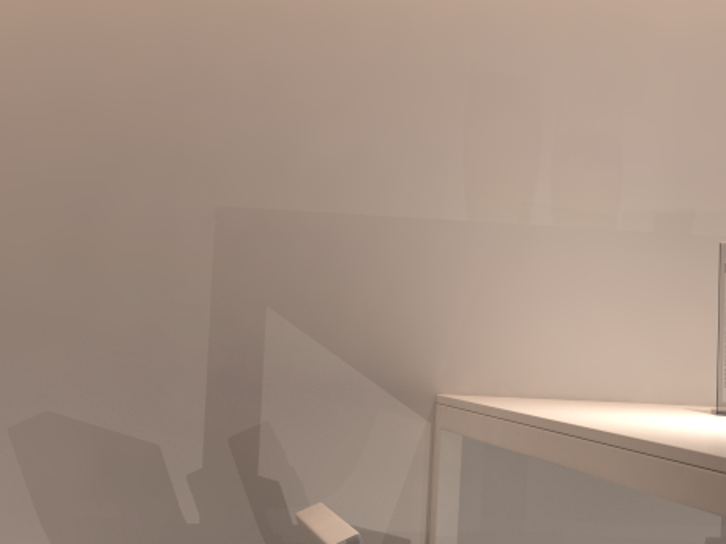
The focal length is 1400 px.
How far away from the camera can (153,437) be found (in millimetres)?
2843

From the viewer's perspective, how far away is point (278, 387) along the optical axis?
9.50 feet

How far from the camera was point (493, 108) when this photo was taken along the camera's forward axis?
3003 millimetres

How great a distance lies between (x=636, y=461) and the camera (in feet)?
6.16

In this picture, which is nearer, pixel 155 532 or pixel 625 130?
pixel 155 532

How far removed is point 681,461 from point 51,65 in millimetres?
1629

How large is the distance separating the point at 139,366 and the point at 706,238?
1.25 metres

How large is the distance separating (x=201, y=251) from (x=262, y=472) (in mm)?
475

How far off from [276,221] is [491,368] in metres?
0.55

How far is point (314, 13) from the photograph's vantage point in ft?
9.64

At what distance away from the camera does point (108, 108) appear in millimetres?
2849

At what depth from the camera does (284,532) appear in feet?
9.48

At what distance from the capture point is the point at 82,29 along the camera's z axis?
9.33ft

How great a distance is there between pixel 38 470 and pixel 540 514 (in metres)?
1.06

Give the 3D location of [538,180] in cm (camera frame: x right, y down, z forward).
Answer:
(37, -19, 302)

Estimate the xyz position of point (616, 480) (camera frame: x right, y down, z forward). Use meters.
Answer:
(0.35, 0.29, 1.94)

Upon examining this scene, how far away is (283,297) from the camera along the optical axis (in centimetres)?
290

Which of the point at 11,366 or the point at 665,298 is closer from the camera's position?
the point at 11,366

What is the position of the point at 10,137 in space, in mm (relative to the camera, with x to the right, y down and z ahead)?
(-715, -272, 2808)

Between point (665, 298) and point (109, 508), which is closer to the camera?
point (109, 508)

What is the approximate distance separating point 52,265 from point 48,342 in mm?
158
